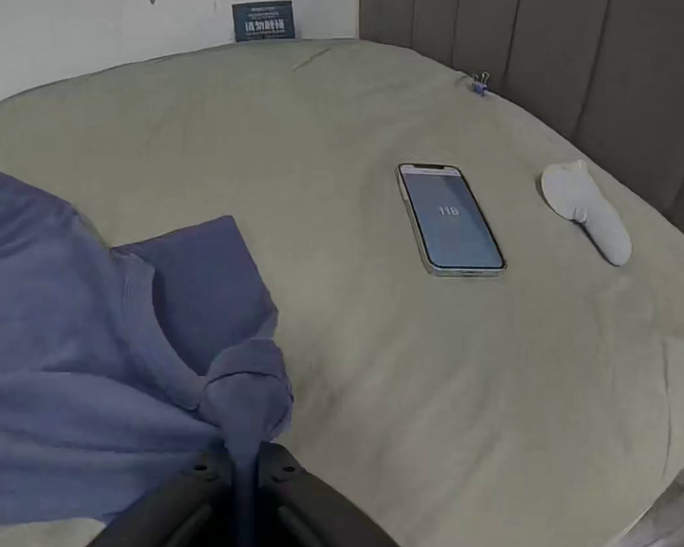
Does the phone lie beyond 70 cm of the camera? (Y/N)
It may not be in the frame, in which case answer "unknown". N
